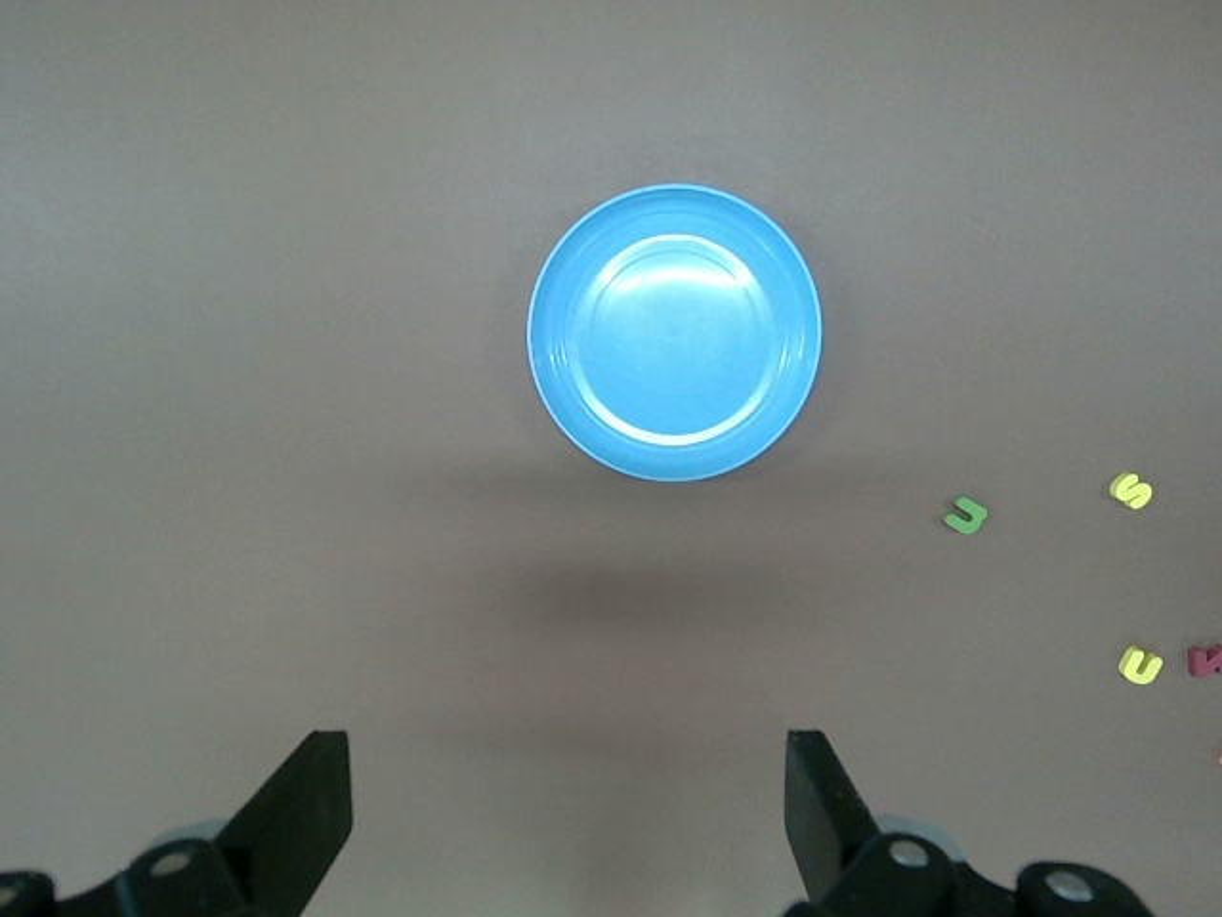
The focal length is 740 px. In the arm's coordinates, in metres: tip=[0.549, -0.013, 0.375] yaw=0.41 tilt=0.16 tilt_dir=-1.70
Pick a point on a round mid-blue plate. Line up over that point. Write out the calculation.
Round mid-blue plate: pixel (676, 325)
Where the gripper would land: (644, 438)
Error right in the picture ≈ 0.023 m
Error up in the picture ≈ 0.077 m
Picture right, in the arm's axes = (cos(yaw), sin(yaw)) = (cos(0.41), sin(0.41)) = (0.917, 0.399)
Picture up, in the arm's axes = (-sin(yaw), cos(yaw)) = (-0.399, 0.917)
Move = error right · picture right + error up · picture up = 0.023 · (0.917, 0.399) + 0.077 · (-0.399, 0.917) = (-0.010, 0.080) m
New position = tip + move = (0.549, -0.013) + (-0.010, 0.080) = (0.539, 0.067) m
Length of the move = √((-0.010)² + 0.080²) = 0.081 m
Lined up already (within 0.02 m)? 0.081 ≥ 0.02, so no
